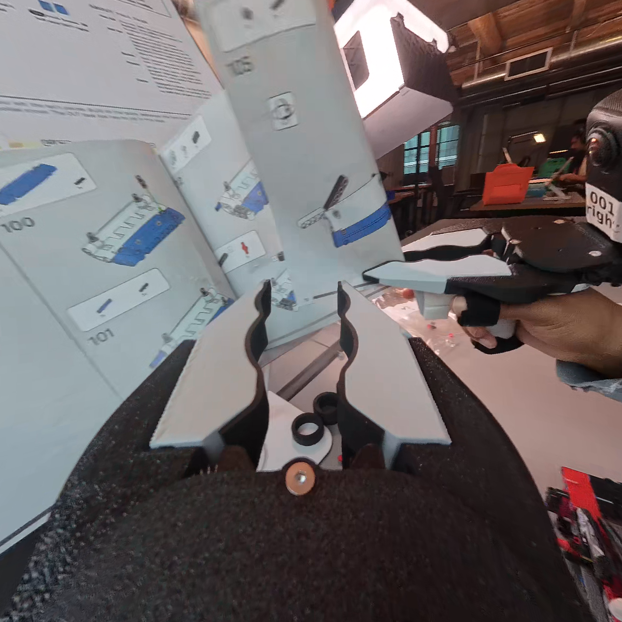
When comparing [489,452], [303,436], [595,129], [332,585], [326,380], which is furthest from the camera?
[326,380]

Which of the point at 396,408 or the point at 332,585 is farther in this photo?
the point at 396,408

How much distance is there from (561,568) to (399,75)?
47.9 centimetres

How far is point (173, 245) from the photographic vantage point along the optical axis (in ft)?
0.621

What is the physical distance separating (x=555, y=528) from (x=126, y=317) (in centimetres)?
38.5

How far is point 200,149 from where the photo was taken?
213 millimetres

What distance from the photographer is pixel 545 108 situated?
191.97 inches

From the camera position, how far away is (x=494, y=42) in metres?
4.732

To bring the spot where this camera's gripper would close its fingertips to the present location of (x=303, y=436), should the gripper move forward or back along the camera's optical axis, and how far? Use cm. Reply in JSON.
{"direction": "forward", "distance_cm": 17.2}

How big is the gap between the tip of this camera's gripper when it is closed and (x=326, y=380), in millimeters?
321

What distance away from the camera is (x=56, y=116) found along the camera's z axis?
19.1cm

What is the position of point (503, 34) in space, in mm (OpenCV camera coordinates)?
(3436, -4948, 4664)

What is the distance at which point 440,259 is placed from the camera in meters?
0.223

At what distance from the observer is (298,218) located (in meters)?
0.199

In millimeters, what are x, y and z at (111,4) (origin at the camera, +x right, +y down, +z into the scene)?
(-189, -291, 248)

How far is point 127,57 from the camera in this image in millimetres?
239

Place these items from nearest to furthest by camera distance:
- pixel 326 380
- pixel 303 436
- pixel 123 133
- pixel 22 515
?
pixel 22 515
pixel 123 133
pixel 303 436
pixel 326 380

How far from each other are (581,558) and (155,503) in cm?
30.8

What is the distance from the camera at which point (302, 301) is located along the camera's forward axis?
22.6cm

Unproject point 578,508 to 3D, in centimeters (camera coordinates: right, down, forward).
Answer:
(20.8, 15.3, 20.3)

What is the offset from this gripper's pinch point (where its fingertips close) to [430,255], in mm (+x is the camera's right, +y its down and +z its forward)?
(100, -33, 67)

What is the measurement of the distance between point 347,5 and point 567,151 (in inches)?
229.94

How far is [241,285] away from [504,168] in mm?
2848

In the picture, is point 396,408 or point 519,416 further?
point 519,416

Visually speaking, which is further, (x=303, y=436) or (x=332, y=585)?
(x=303, y=436)

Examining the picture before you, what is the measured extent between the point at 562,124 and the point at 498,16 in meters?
2.166

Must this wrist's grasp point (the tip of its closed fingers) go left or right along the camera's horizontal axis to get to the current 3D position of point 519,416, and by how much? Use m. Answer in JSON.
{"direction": "right", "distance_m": 0.272}
